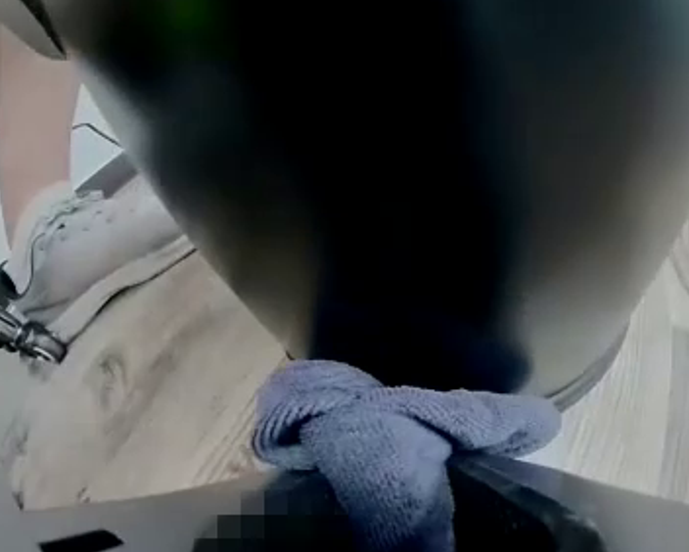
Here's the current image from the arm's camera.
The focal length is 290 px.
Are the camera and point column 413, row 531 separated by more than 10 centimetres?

no

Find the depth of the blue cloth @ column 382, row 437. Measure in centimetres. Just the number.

7.5

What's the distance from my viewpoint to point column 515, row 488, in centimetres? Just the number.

5.6

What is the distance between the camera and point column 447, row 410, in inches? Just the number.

3.1

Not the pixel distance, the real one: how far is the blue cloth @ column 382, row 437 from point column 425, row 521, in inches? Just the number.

1.2

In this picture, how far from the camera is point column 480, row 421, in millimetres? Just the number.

77

